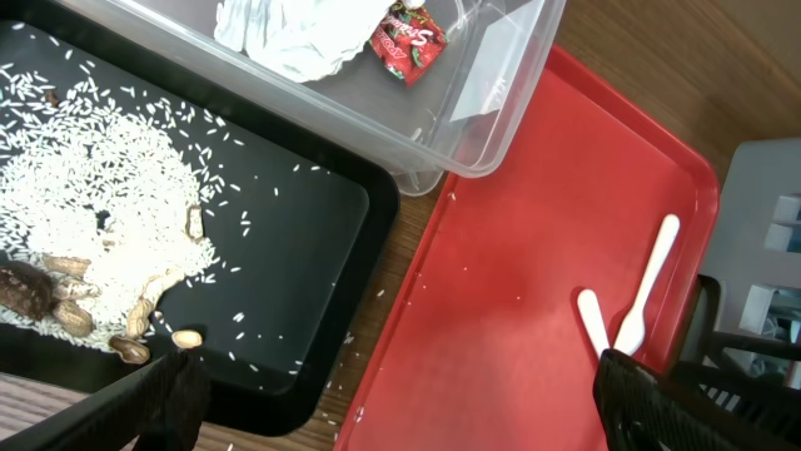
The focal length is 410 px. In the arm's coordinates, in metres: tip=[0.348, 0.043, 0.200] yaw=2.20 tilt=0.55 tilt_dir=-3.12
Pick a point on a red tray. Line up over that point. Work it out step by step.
Red tray: at (477, 383)
Going straight down, the gripper lands at: (304, 269)
Gap right in the picture: about 0.146 m
Gap up in the picture: about -0.104 m
Picture right, in the arm's axes = (cos(yaw), sin(yaw)) = (cos(2.20), sin(2.20)) = (-0.589, 0.808)
Picture up, in the arm's axes = (-sin(yaw), cos(yaw)) = (-0.808, -0.589)
Move = gap right * picture right + gap up * picture up = 0.146 * (-0.589, 0.808) + (-0.104) * (-0.808, -0.589) = (-0.002, 0.179) m
Target = tip + move = (0.348, 0.043) + (-0.002, 0.179) = (0.346, 0.222) m
Length of the move = sqrt((-0.002)^2 + 0.179^2) = 0.179 m
Already lined up (within 0.02 m)? 0.179 >= 0.02, so no
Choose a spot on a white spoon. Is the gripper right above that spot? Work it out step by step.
White spoon: at (630, 338)
Going straight down, the gripper lands at: (304, 269)
Gap right in the picture: about 0.311 m
Gap up in the picture: about -0.077 m
Picture right, in the arm's axes = (cos(yaw), sin(yaw)) = (cos(2.20), sin(2.20)) = (-0.589, 0.808)
Picture up, in the arm's axes = (-sin(yaw), cos(yaw)) = (-0.808, -0.589)
Move = gap right * picture right + gap up * picture up = 0.311 * (-0.589, 0.808) + (-0.077) * (-0.808, -0.589) = (-0.121, 0.297) m
Target = tip + move = (0.348, 0.043) + (-0.121, 0.297) = (0.227, 0.340) m
Length of the move = sqrt((-0.121)^2 + 0.297^2) = 0.321 m
Lined up (within 0.02 m)? 0.321 >= 0.02, so no
